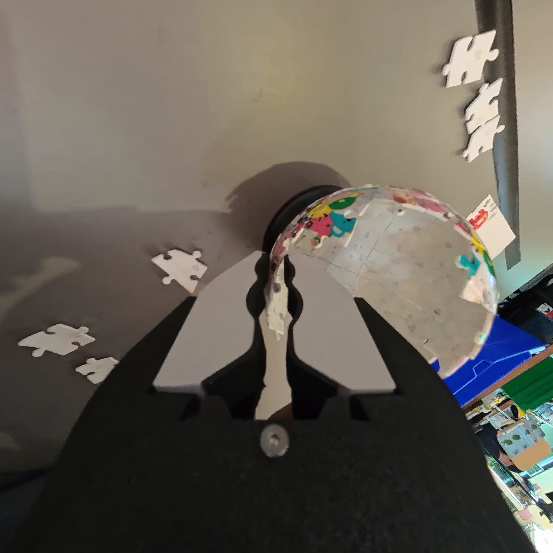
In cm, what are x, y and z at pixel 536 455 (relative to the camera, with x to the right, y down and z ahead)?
(187.0, 128.4, 171.0)

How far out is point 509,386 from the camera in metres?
1.200

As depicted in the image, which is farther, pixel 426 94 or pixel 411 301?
pixel 426 94

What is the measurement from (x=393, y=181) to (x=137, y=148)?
0.186 metres

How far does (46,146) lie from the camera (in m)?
0.111

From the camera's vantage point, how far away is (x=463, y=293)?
10.6 centimetres

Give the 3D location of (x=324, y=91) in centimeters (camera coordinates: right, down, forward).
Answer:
(2.8, -10.8, 13.9)

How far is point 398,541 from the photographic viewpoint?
0.124 feet

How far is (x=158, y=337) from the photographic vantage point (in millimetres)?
76

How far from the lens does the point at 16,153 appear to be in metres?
0.108

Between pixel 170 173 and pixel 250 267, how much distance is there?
77 mm

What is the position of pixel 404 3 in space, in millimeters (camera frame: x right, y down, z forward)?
(68, -146, 126)

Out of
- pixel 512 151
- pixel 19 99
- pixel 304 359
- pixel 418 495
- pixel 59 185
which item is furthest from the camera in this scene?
pixel 512 151

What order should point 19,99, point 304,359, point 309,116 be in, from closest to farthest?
point 304,359 < point 19,99 < point 309,116

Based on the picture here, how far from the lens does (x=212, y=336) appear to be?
0.077m

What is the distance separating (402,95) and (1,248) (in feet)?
0.837

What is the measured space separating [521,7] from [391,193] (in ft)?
0.552

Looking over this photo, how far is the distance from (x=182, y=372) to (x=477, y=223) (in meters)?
0.356

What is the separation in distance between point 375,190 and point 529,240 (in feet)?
1.389

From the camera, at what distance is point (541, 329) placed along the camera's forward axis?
1510mm

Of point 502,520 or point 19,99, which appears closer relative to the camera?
point 502,520

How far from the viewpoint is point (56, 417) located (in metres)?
0.223

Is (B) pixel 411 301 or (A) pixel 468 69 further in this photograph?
(A) pixel 468 69
